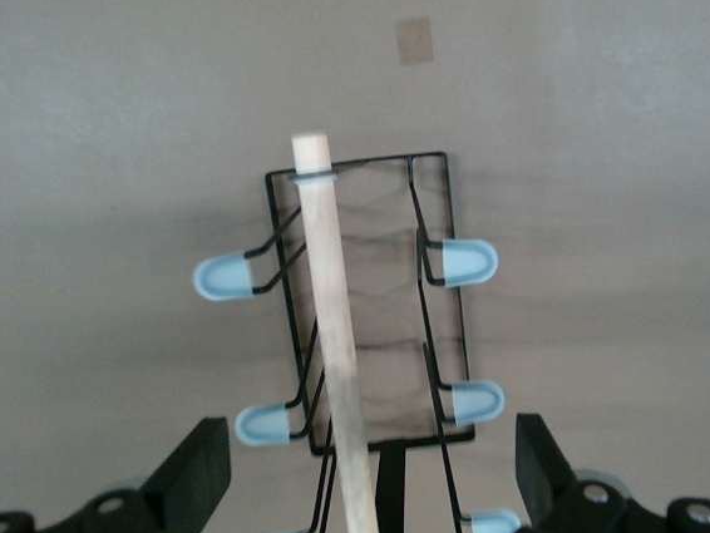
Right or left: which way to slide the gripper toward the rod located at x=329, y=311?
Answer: left
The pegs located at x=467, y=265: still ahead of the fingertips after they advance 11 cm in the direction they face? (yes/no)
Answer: no
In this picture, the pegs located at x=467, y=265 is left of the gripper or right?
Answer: right
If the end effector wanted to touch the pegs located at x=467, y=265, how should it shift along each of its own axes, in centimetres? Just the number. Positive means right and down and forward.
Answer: (3.8, -4.7, 5.6)
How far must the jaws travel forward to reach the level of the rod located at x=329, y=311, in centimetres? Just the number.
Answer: 2.8
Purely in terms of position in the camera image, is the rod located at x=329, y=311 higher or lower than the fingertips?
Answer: higher
